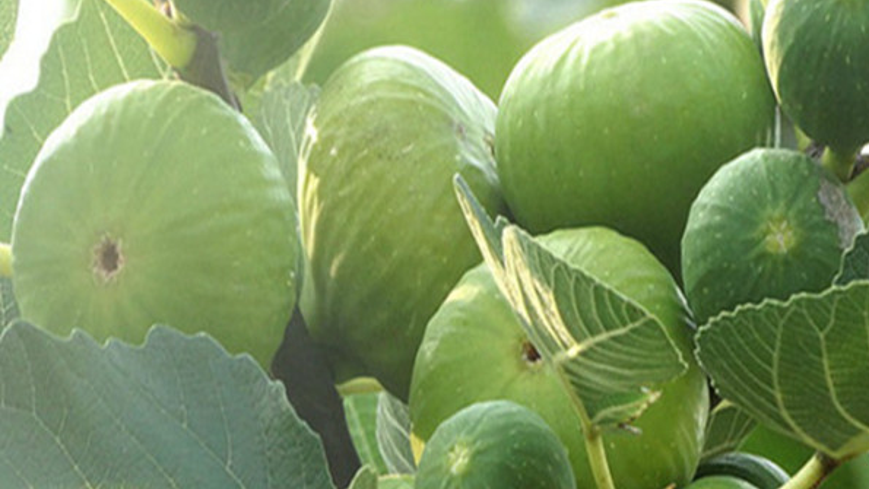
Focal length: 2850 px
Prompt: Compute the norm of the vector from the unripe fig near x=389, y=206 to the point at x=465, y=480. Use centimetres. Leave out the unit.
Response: 7.8

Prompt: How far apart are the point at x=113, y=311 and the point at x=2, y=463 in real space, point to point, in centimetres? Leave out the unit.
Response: 3.8

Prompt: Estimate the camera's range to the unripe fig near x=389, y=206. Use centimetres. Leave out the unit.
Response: 48.8

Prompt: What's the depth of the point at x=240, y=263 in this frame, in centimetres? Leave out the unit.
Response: 46.6

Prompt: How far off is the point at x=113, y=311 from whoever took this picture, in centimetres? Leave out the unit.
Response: 46.6

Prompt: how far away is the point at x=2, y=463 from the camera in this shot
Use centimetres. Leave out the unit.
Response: 44.0

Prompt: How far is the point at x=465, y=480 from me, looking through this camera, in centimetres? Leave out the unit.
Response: 42.6

